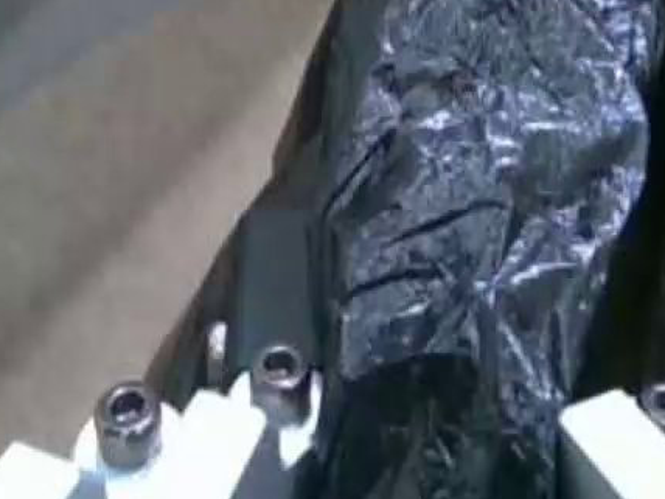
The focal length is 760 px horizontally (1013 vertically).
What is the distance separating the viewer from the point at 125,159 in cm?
51.7

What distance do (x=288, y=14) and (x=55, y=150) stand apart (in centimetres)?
20.2

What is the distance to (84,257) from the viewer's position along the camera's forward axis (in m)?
0.477

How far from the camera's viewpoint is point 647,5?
0.131 meters

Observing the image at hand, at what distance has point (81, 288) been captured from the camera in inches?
18.41

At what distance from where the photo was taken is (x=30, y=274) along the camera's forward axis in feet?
1.530

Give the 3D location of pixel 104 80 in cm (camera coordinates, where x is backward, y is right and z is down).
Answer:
(-54.4, -16.7, -9.3)

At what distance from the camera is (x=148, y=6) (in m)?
0.567

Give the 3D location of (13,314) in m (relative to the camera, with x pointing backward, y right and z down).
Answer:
(-0.451, -0.194, 0.030)

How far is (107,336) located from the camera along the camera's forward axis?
0.455 m

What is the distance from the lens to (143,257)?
1.586ft

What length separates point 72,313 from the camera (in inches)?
18.06

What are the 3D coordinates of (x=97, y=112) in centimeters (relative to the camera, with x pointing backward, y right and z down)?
(-52.9, -16.8, -7.3)
